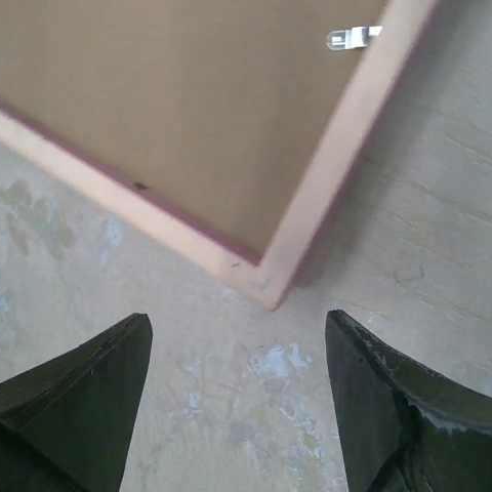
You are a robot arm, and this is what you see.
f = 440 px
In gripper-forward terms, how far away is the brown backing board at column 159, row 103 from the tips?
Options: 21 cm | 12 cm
12 cm
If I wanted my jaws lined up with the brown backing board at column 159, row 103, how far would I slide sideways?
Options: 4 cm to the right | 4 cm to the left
4 cm to the left
